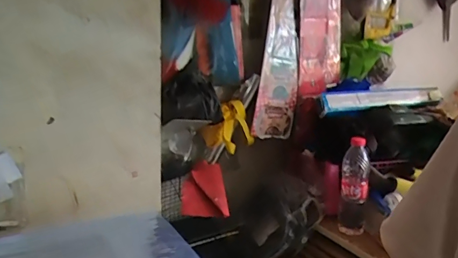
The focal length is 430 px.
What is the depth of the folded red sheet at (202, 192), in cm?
107.9
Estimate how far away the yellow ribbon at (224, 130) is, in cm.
112.5
